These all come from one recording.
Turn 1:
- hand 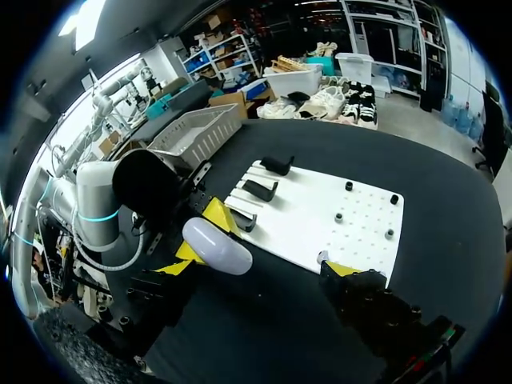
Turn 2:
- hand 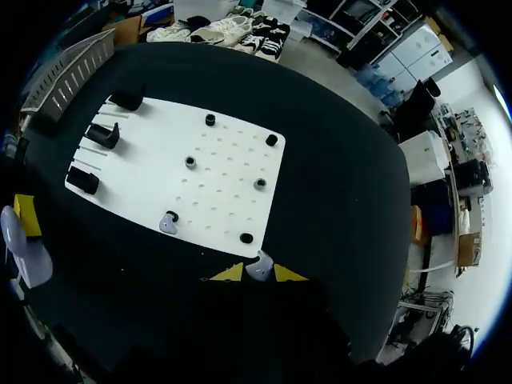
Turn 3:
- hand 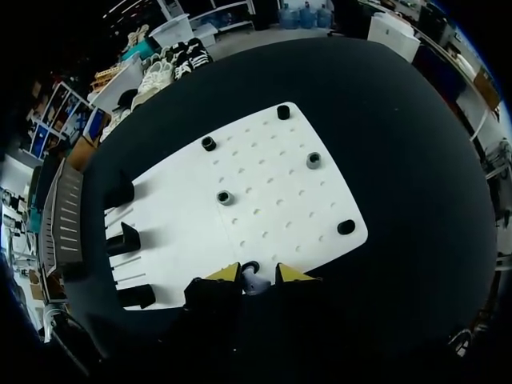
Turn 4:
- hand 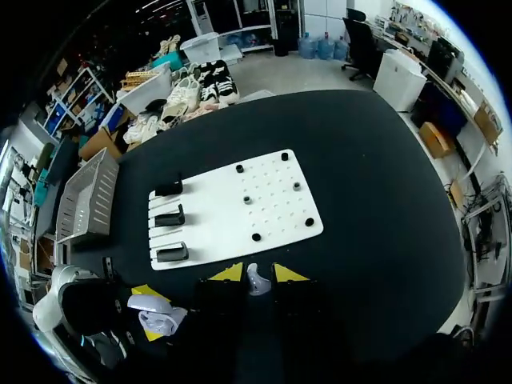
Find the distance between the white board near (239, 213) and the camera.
26.1 cm, roughly.

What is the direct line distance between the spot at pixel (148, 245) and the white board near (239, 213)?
Best guess: 19.6 cm.

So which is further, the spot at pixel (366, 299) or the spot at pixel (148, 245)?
That would be the spot at pixel (148, 245).

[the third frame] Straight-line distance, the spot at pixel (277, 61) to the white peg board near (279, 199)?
Roughly 22.5 cm.

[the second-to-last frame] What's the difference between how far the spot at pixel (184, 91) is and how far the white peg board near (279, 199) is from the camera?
Around 7.5 cm, I think.

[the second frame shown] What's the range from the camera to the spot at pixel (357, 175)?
Its depth is about 25.3 cm.

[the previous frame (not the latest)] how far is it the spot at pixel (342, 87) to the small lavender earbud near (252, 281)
It's about 23.8 cm.

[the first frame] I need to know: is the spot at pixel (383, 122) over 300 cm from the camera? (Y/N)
N.

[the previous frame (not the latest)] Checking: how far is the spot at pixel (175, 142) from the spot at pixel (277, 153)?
Close to 13.0 cm.

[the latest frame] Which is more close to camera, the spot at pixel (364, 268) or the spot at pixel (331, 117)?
Should be the spot at pixel (364, 268).

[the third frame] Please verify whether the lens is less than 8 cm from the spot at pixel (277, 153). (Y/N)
N.

